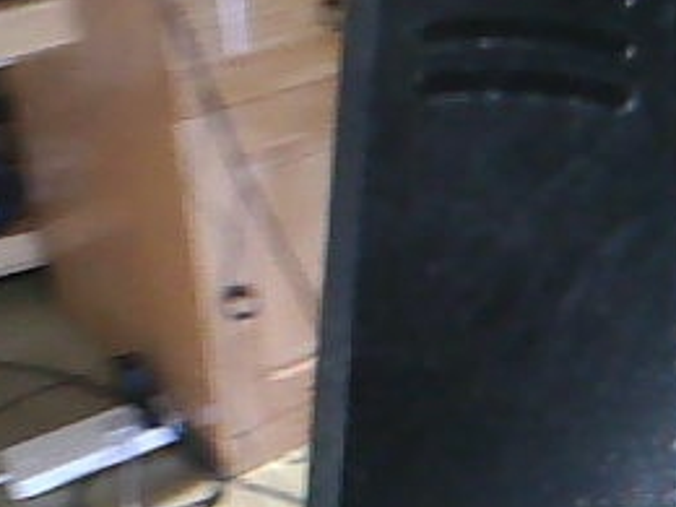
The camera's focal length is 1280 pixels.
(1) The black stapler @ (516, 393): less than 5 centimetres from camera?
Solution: no
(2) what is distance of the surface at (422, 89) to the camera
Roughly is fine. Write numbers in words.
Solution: eleven centimetres
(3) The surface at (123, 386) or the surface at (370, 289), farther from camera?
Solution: the surface at (123, 386)
